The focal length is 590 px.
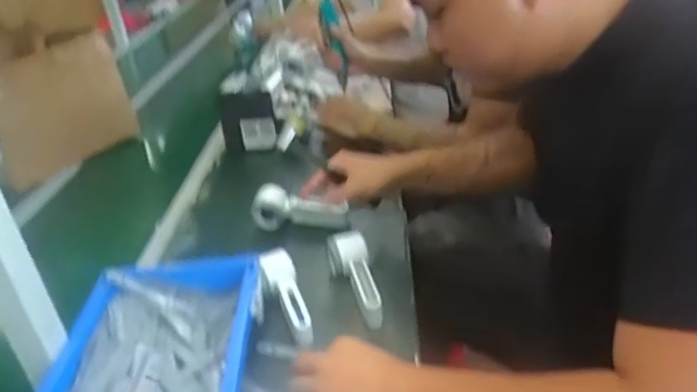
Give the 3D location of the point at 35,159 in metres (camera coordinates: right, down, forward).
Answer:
(-0.764, -0.088, 1.421)

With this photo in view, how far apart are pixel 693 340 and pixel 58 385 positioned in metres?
0.611

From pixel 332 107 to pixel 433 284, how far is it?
1.434 feet

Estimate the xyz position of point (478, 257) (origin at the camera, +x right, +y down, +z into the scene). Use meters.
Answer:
(0.227, 0.107, 1.034)

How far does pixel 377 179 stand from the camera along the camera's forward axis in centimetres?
94.1

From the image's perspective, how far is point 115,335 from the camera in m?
0.677

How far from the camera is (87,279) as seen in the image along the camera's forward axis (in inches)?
47.17

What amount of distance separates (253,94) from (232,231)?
1.058 ft

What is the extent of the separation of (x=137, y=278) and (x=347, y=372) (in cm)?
33.4

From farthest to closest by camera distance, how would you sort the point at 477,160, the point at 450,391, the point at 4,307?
the point at 477,160, the point at 4,307, the point at 450,391

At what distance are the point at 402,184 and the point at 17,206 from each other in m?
0.929

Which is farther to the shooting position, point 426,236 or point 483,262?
point 426,236

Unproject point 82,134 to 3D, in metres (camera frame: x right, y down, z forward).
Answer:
(-0.668, -0.153, 1.460)

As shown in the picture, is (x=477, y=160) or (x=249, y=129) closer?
(x=477, y=160)

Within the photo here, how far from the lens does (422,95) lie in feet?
6.154

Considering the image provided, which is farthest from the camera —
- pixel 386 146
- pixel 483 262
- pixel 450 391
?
pixel 386 146

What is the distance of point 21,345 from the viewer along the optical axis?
626mm

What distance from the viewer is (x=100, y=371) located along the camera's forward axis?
2.089 feet

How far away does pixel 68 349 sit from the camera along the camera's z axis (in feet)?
2.256

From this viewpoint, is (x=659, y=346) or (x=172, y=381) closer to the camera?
(x=659, y=346)

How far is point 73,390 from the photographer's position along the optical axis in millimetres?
619

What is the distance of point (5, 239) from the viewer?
0.573 meters

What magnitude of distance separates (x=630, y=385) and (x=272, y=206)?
65.8 centimetres
